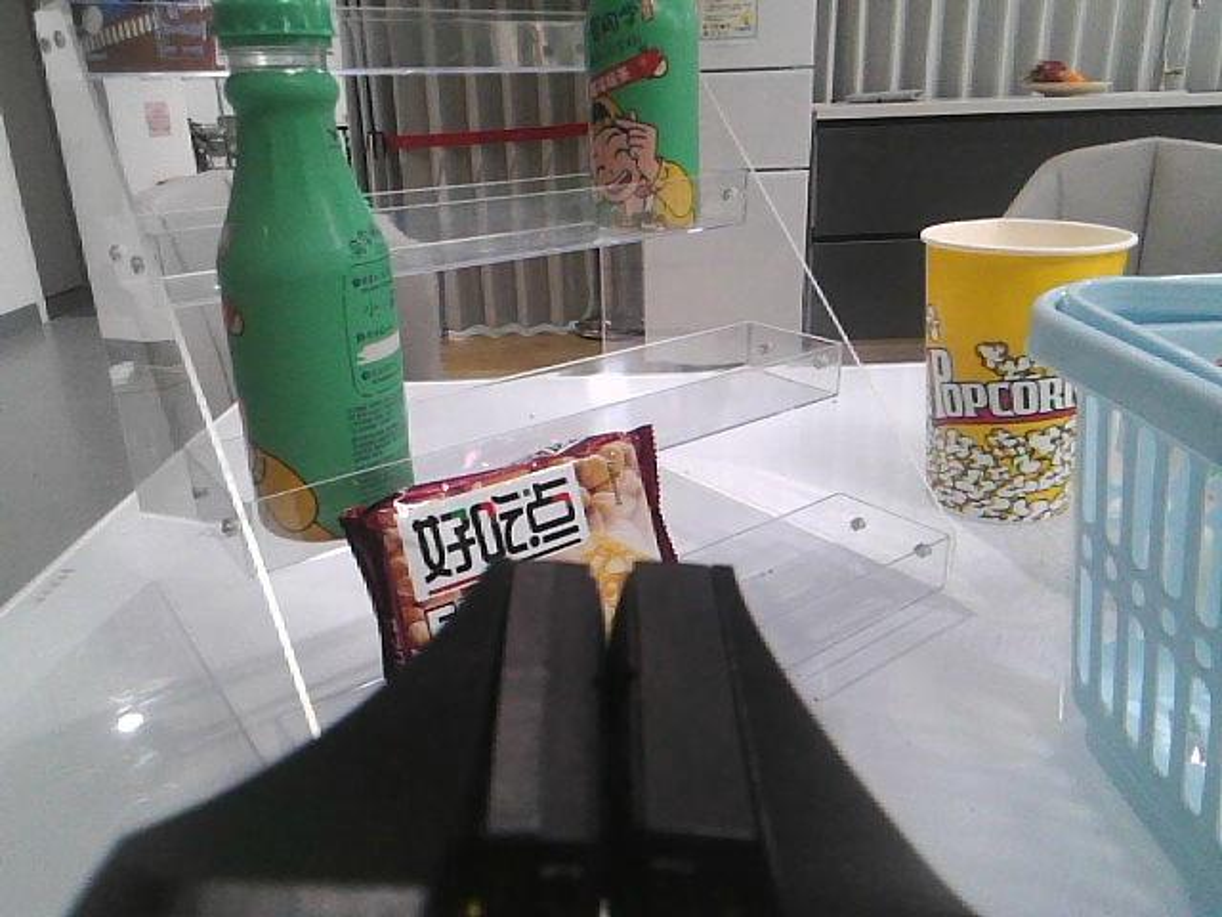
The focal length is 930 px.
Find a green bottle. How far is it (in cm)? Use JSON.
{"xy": [308, 287], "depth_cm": 35.0}
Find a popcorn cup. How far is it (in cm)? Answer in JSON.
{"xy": [1012, 365], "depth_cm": 55.7}
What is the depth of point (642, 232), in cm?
55.1
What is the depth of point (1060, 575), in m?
0.534
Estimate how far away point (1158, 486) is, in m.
0.312
